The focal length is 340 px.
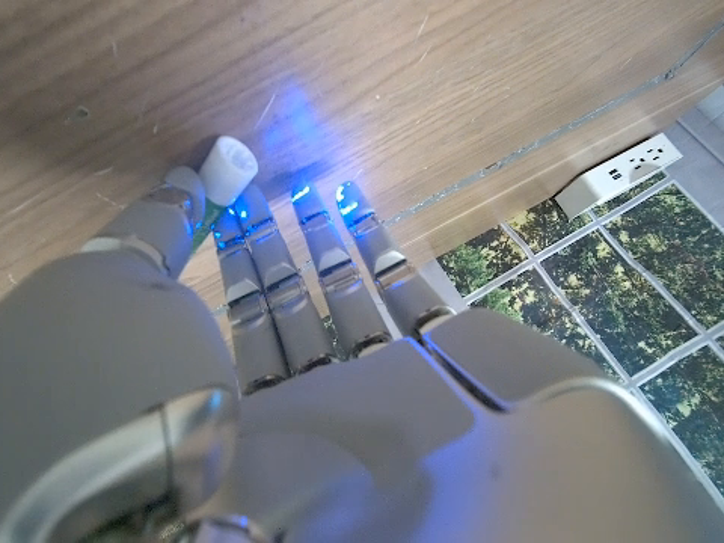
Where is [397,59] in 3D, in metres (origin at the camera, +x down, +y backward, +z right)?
(-0.084, -0.151, 0.014)

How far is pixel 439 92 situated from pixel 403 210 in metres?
0.126

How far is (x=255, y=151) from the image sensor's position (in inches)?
5.82

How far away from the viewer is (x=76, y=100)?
9.0 centimetres

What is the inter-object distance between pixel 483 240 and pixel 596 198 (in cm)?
15.5

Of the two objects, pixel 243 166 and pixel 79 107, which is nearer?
pixel 79 107

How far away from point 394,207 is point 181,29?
0.709 feet

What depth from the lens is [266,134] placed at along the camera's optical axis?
0.144 meters

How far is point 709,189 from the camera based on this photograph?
1.997 ft

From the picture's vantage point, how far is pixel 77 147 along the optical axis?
0.330ft

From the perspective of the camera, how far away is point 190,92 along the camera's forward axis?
0.357ft

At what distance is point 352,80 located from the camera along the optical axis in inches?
5.74

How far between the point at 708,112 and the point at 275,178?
71.9cm

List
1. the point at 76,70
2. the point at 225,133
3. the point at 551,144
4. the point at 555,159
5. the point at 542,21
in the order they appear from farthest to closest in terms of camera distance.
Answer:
1. the point at 555,159
2. the point at 551,144
3. the point at 542,21
4. the point at 225,133
5. the point at 76,70

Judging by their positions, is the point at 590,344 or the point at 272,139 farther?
the point at 590,344

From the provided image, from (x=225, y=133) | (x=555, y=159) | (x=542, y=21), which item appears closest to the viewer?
(x=225, y=133)

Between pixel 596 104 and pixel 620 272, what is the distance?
0.349 meters

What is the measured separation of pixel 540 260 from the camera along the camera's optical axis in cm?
59.4

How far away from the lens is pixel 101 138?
10.3 cm

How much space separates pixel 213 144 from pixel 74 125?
0.155ft

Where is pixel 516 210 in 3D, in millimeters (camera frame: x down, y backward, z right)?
(-87, -574, 233)

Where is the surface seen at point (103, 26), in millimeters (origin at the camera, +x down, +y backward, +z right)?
(-60, -80, -68)

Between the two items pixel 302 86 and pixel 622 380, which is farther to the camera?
pixel 622 380
